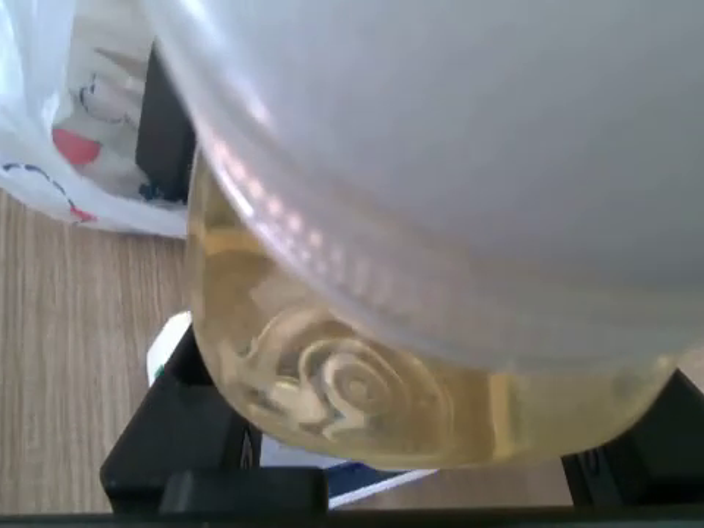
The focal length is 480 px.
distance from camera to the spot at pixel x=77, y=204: 230 millimetres
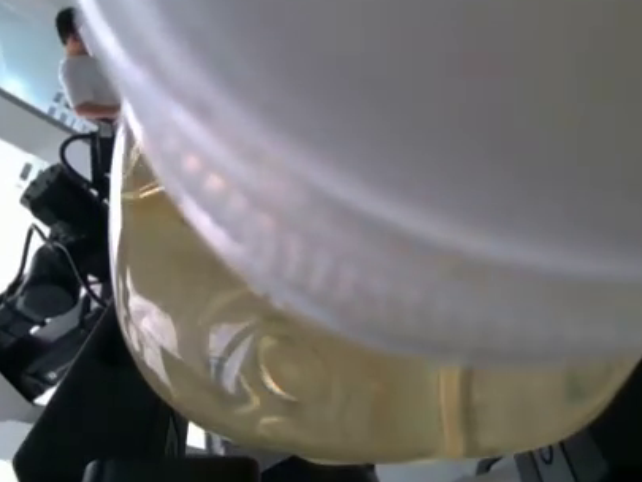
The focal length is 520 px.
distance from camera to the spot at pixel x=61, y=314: 568 millimetres
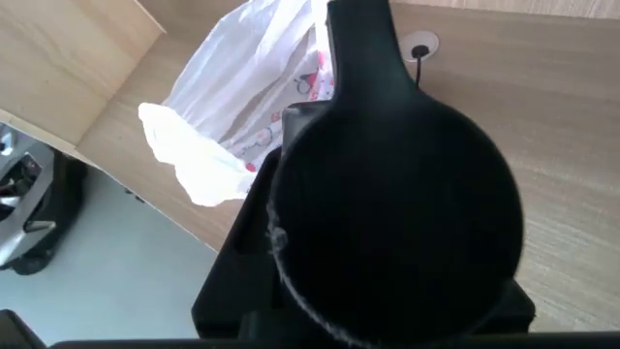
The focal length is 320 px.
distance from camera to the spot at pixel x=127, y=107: 671 millimetres
